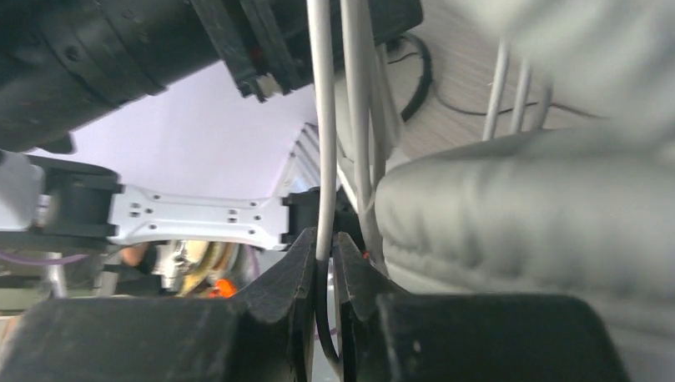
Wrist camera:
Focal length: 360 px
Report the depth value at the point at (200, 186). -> Around 74.4 cm
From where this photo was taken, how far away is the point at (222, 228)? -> Around 42.2 cm
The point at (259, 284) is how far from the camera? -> Around 8.9 cm
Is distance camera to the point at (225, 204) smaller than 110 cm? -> Yes
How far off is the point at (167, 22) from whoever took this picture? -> Around 14.3 cm
